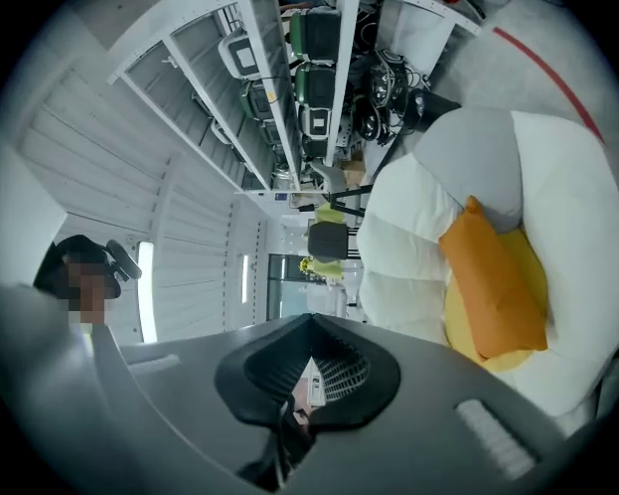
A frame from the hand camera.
* **the spot at x=319, y=295 distance from the spot at x=236, y=137 (m):** 2.13
* **the spot at x=319, y=295 depth value (m):** 2.17
* **the spot at x=233, y=295 vs the spot at x=202, y=190 nearer:** spot at x=202, y=190
* **the spot at x=233, y=295 → the spot at x=431, y=236 length (m):** 4.10
